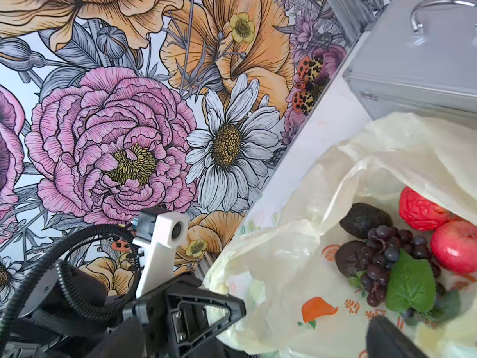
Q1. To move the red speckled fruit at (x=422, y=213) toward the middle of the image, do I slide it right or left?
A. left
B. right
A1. A. left

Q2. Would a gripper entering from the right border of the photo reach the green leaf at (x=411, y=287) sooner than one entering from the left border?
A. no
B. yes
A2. B. yes

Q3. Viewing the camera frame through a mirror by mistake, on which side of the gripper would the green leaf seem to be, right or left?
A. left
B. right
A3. A. left

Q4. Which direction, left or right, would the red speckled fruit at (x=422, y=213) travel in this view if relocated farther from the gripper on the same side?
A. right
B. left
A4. A. right

